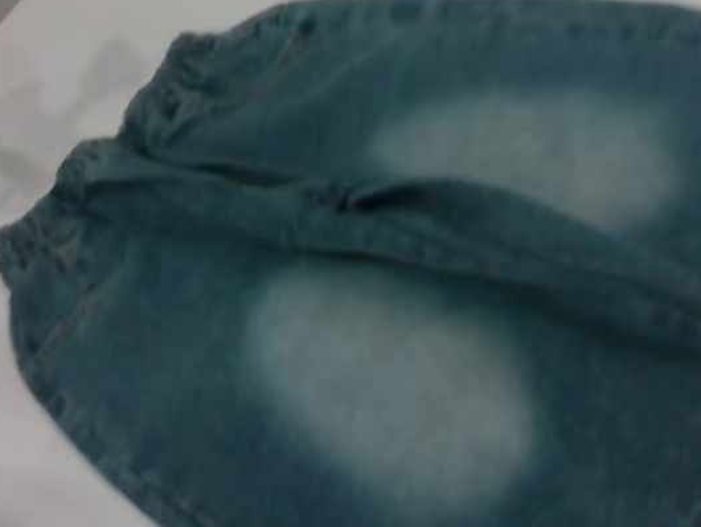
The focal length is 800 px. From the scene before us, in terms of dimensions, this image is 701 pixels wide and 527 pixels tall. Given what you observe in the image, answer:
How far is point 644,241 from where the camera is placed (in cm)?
33.5

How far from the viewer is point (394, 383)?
35.8 centimetres

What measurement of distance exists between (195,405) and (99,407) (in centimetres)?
6.3

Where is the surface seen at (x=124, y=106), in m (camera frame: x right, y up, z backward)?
(-0.175, 0.122, -0.633)

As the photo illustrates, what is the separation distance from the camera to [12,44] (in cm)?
81.5

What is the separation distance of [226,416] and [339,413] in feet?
0.206

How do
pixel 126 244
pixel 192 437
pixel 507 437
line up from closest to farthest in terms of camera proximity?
pixel 507 437 < pixel 192 437 < pixel 126 244

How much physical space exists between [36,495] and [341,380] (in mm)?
194

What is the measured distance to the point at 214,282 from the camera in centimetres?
44.9

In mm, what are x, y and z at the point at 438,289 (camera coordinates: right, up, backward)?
(41, -12, -374)

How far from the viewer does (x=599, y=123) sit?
15.14 inches

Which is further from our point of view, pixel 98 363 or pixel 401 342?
pixel 98 363

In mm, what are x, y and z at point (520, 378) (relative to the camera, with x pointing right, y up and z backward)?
(70, -47, -329)

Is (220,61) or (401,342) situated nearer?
(401,342)

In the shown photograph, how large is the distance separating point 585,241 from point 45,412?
0.326m

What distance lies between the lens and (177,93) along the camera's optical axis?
564mm

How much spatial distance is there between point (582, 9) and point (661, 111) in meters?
0.095

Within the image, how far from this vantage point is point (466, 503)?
31.2cm

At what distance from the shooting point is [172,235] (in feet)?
1.608

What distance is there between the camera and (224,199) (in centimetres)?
47.2

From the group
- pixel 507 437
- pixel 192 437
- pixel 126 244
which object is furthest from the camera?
pixel 126 244

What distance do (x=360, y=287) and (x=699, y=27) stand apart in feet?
0.684

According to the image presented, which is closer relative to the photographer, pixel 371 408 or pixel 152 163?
pixel 371 408
